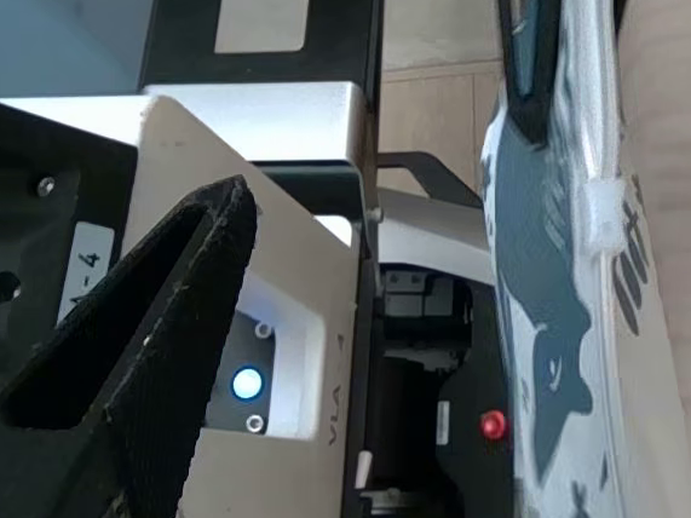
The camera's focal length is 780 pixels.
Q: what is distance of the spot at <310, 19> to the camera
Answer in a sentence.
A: The spot at <310, 19> sits about 0.533m away.
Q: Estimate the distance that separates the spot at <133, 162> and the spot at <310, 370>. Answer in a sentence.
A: It's about 0.210m.
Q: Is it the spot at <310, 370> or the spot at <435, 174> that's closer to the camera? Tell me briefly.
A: The spot at <310, 370>, by the look of it.
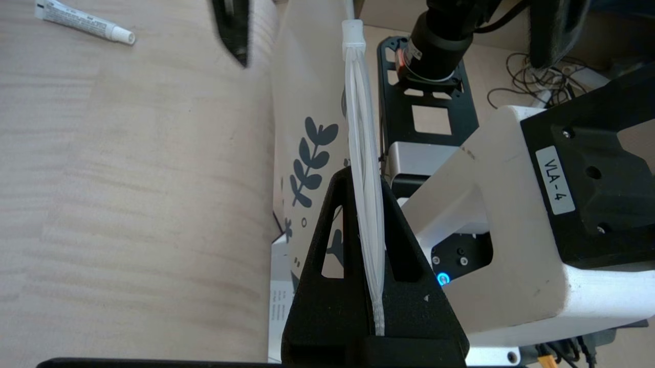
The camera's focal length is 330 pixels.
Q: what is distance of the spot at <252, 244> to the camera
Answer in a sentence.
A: The spot at <252, 244> sits about 0.223m away.
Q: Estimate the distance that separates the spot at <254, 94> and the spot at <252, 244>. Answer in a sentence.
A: It's about 0.126m.
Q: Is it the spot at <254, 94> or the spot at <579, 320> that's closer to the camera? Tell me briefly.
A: The spot at <579, 320>, by the look of it.
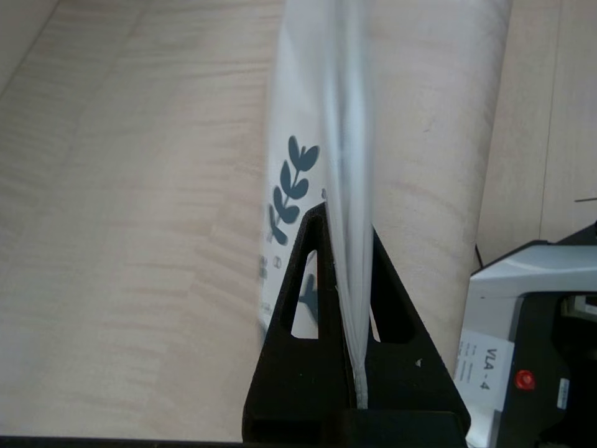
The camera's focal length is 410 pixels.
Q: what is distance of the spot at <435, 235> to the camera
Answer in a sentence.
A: The spot at <435, 235> sits about 0.193m away.
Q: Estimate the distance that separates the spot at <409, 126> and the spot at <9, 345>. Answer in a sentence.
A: It's about 0.256m.
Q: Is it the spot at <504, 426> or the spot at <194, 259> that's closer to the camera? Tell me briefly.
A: The spot at <194, 259>, by the look of it.
